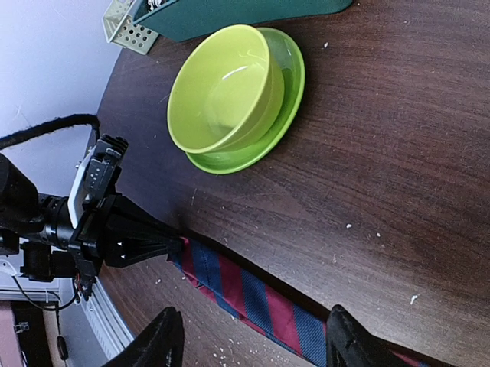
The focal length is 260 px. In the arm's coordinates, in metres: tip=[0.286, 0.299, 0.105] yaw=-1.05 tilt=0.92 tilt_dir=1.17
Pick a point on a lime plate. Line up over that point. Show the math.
Lime plate: at (220, 162)
Going straight down, the gripper lands at: (337, 288)
Gap right in the picture ≈ -0.094 m
Gap up in the picture ≈ 0.108 m
Picture right, in the arm's axes = (cos(yaw), sin(yaw)) = (cos(-1.05), sin(-1.05)) = (0.498, -0.867)
Picture up, in the arm's axes = (-sin(yaw), cos(yaw)) = (0.867, 0.498)
Move = gap right × picture right + gap up × picture up = -0.094 × (0.498, -0.867) + 0.108 × (0.867, 0.498) = (0.047, 0.135) m
Goal = tip + move = (0.286, 0.299) + (0.047, 0.135) = (0.333, 0.434) m
Length of the move = √(0.047² + 0.135²) = 0.143 m
Lined up before the move (within 0.02 m)? 0.143 ≥ 0.02, so no
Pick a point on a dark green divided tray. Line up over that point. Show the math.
Dark green divided tray: at (181, 19)
Going straight down, the gripper lands at: (337, 288)
Gap right in the picture ≈ -0.127 m
Gap up in the picture ≈ 0.293 m
Picture right, in the arm's axes = (cos(yaw), sin(yaw)) = (cos(-1.05), sin(-1.05)) = (0.498, -0.867)
Picture up, in the arm's axes = (-sin(yaw), cos(yaw)) = (0.867, 0.498)
Move = gap right × picture right + gap up × picture up = -0.127 × (0.498, -0.867) + 0.293 × (0.867, 0.498) = (0.191, 0.256) m
Goal = tip + move = (0.286, 0.299) + (0.191, 0.256) = (0.477, 0.555) m
Length of the move = √(0.191² + 0.256²) = 0.319 m
Lined up before the move (within 0.02 m)? 0.319 ≥ 0.02, so no
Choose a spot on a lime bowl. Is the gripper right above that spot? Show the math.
Lime bowl: at (227, 95)
Going straight down, the gripper lands at: (337, 288)
Gap right in the picture ≈ -0.082 m
Gap up in the picture ≈ 0.173 m
Picture right, in the arm's axes = (cos(yaw), sin(yaw)) = (cos(-1.05), sin(-1.05)) = (0.498, -0.867)
Picture up, in the arm's axes = (-sin(yaw), cos(yaw)) = (0.867, 0.498)
Move = gap right × picture right + gap up × picture up = -0.082 × (0.498, -0.867) + 0.173 × (0.867, 0.498) = (0.109, 0.157) m
Goal = tip + move = (0.286, 0.299) + (0.109, 0.157) = (0.395, 0.456) m
Length of the move = √(0.109² + 0.157²) = 0.191 m
Lined up (within 0.02 m)? 0.191 ≥ 0.02, so no
